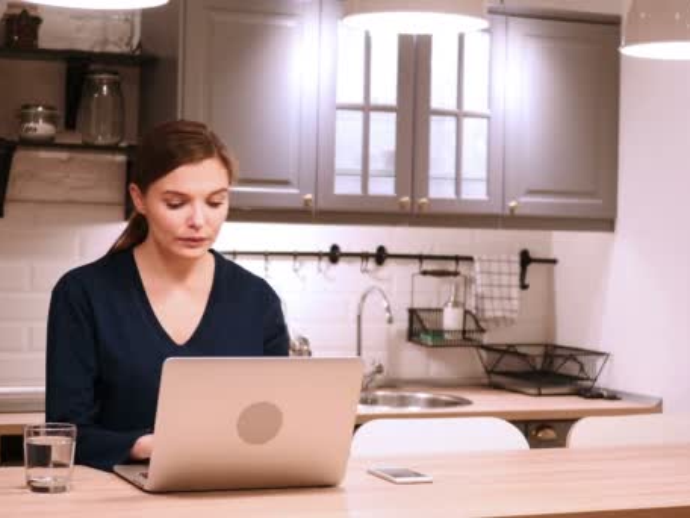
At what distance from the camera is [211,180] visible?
2.44 metres

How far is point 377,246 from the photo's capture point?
174 inches

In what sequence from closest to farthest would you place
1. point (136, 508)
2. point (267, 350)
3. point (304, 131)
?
point (136, 508)
point (267, 350)
point (304, 131)

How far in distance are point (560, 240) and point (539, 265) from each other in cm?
12

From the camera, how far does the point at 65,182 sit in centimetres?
396

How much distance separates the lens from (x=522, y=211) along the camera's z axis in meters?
4.18

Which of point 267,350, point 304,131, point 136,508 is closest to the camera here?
point 136,508

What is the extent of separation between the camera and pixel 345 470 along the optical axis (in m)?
2.22

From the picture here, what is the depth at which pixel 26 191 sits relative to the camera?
3.91 m

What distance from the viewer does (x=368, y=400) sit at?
418 cm

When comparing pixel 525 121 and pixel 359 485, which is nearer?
pixel 359 485

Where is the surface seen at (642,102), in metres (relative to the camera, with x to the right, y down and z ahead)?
(0.97, -0.51, 4.25)

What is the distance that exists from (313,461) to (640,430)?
4.31 ft

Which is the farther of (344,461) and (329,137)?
(329,137)

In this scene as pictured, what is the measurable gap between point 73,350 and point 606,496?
0.98 metres

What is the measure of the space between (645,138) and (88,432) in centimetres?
251

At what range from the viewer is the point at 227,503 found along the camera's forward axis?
195 centimetres

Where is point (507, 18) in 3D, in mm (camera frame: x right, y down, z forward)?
(525, -774, 4171)

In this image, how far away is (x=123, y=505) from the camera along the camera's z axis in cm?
191

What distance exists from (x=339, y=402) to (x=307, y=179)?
1914mm

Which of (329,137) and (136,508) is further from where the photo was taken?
(329,137)

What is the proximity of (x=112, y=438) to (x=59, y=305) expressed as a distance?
11.2 inches

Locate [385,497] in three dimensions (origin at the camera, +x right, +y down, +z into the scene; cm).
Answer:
(6, 38, 205)
